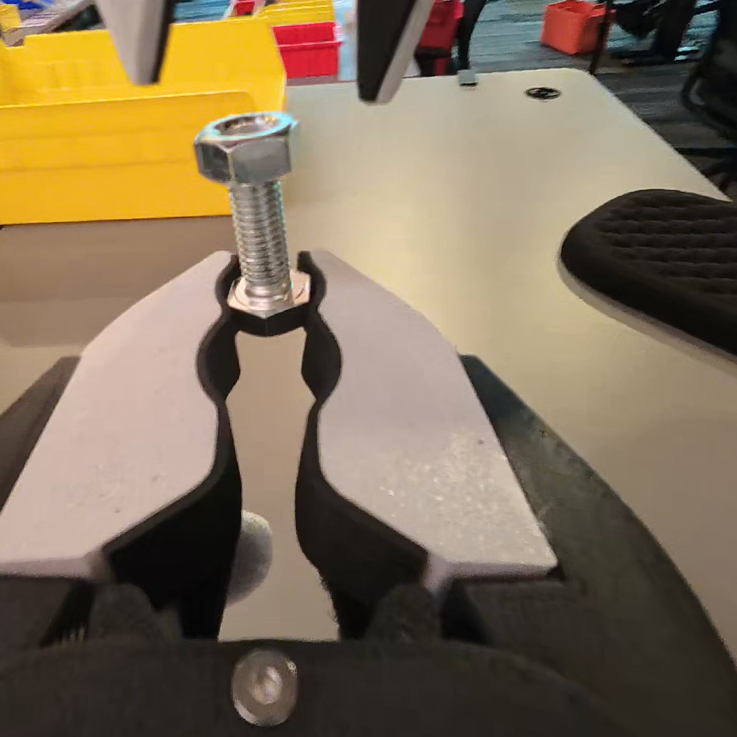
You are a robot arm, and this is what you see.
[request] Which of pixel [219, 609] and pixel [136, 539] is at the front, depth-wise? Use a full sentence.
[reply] Comparing how far pixel [219, 609] and pixel [136, 539] are from the camera, the nearer is pixel [136, 539].
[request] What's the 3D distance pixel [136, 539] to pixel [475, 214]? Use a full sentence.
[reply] From pixel [136, 539] to pixel [475, 214] it is 16.0 inches.
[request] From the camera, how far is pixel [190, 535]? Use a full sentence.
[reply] The estimated depth of pixel [190, 535] from the camera is 2.7 inches.
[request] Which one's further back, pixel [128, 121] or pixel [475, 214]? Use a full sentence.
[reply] For pixel [128, 121] versus pixel [475, 214], the deeper object is pixel [475, 214].
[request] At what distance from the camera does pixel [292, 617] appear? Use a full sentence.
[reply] The range from the camera to pixel [292, 617] is 8.7 inches.
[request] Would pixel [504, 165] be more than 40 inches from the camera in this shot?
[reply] no
